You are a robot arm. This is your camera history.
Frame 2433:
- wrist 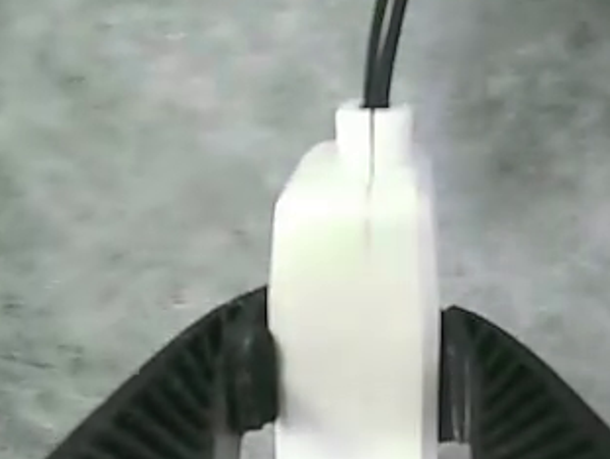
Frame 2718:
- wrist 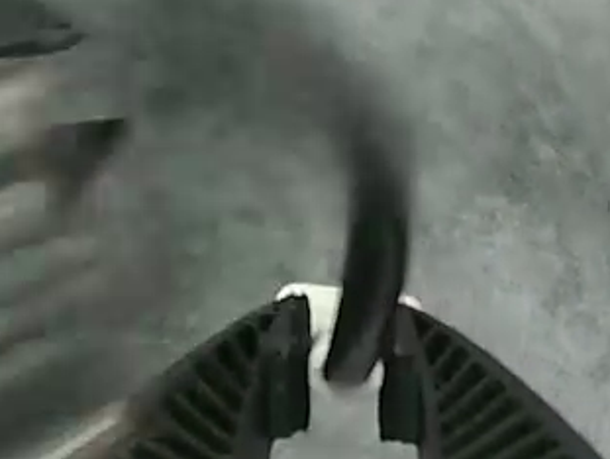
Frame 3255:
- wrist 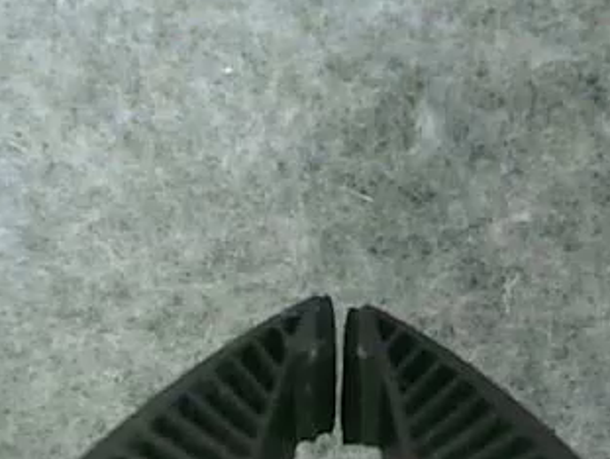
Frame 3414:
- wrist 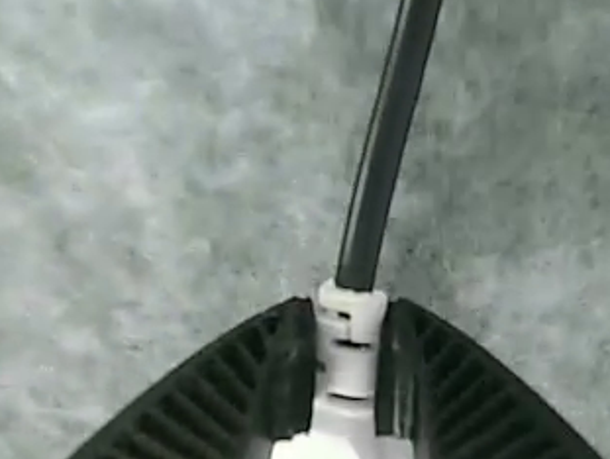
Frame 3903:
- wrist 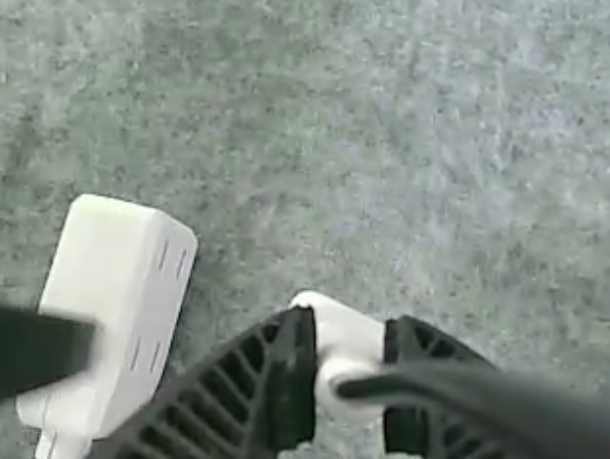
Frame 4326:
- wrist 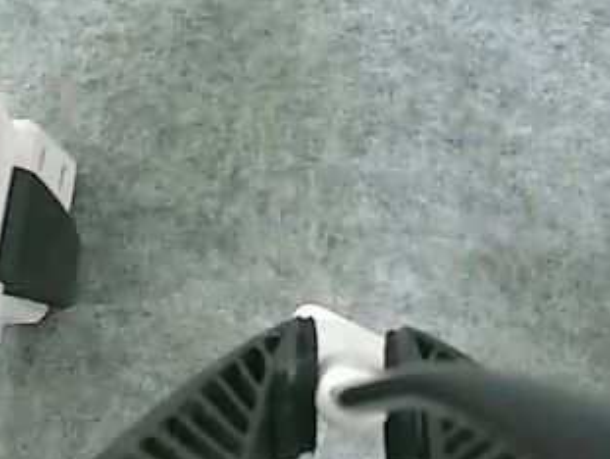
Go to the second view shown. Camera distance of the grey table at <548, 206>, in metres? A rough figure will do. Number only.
0.23
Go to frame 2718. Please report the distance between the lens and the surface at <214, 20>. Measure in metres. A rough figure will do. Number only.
0.23
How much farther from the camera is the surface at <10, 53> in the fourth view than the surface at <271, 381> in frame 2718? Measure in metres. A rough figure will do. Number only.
0.02
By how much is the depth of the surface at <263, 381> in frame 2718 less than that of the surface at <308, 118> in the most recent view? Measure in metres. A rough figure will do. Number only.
0.14
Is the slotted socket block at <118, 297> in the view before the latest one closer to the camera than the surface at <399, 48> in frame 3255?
No
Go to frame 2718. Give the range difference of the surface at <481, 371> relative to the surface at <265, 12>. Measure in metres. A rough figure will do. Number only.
-0.12
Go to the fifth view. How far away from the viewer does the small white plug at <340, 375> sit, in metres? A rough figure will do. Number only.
0.12
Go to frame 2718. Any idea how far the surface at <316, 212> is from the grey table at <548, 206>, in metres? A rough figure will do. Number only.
0.06
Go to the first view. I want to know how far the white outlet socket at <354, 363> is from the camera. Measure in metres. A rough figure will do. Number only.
0.13
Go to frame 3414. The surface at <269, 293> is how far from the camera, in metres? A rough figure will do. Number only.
0.15
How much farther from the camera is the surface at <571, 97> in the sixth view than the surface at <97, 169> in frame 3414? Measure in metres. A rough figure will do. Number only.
0.11
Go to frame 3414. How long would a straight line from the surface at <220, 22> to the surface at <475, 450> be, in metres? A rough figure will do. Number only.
0.07
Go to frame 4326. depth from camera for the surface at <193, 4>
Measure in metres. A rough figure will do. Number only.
0.28
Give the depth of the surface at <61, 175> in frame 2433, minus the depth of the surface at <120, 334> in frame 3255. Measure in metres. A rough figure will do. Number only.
0.04
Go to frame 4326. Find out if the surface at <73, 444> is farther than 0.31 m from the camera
No
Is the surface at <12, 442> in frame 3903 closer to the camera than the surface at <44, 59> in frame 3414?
No
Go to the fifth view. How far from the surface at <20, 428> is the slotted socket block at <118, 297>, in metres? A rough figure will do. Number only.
0.05
